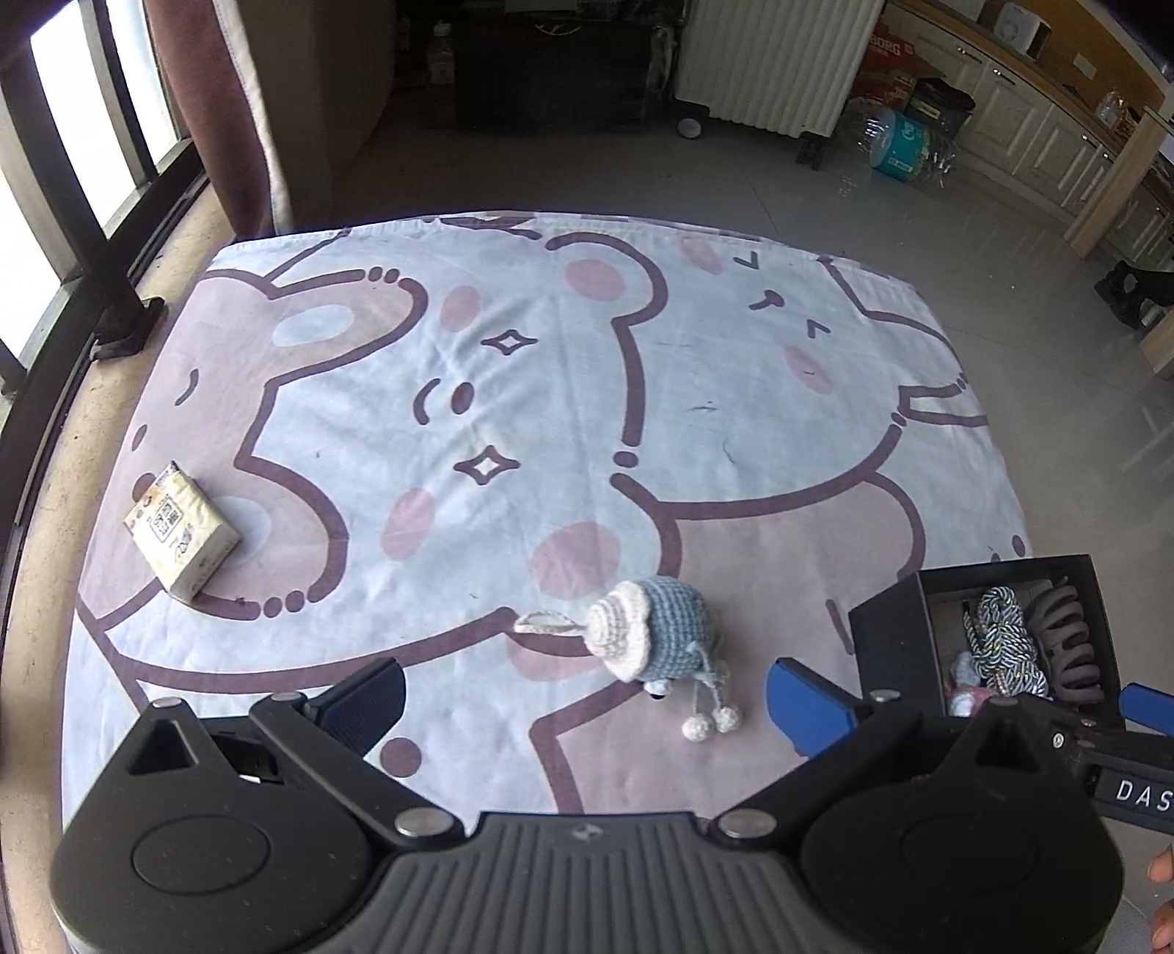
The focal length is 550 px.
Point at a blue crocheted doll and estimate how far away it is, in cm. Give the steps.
Position in the image: (650, 630)
Edges: (623, 681), (684, 583)
Apparent size = sqrt((684 - 623)^2 + (681 - 583)^2) = 115 px
Actual size: about 5.2 cm
Distance = focal length * actual size / apparent size = 550 * 5.2 / 115 = 24.9 cm
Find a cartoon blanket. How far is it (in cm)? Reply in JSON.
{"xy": [446, 428], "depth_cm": 32.1}
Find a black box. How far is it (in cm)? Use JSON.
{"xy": [907, 650], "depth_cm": 24.3}
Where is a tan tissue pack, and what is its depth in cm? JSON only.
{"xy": [177, 528], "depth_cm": 25.2}
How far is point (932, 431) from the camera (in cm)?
37.6
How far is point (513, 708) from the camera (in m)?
0.260
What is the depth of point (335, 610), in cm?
26.9
